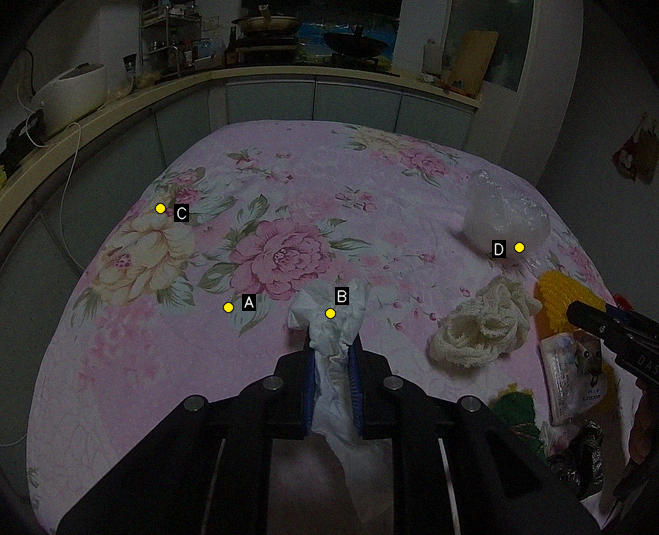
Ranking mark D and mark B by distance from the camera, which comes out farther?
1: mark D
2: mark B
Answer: 1
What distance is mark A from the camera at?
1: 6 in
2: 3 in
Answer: 1
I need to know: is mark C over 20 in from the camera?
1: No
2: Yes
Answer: 1
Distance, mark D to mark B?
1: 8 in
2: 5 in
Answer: 1
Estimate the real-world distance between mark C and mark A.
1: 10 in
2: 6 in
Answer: 2
